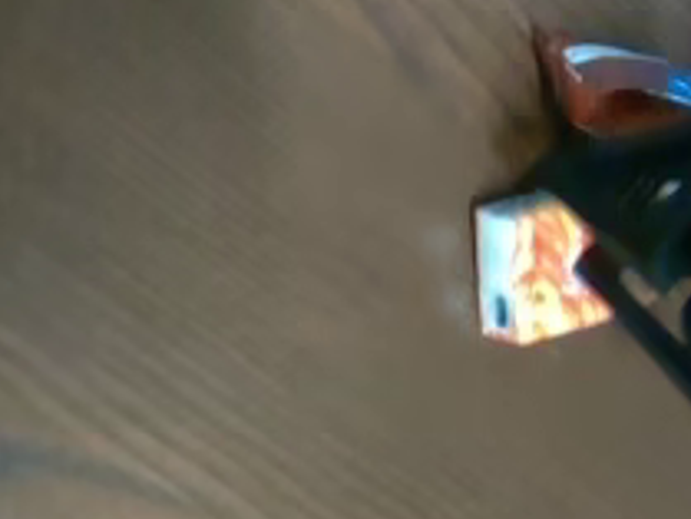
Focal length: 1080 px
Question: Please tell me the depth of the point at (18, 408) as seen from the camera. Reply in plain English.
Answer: The point at (18, 408) is at a depth of 34.4 centimetres.

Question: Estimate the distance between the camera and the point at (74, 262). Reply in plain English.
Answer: Relative to the camera, the point at (74, 262) sits at a depth of 35.6 centimetres.

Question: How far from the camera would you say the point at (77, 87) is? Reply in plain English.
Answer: From the viewpoint of this photo, the point at (77, 87) is 35.7 centimetres away.

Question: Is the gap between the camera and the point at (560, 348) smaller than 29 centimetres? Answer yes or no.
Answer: No

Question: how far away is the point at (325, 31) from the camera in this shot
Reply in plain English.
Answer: The picture puts the point at (325, 31) at a depth of 41.2 centimetres.

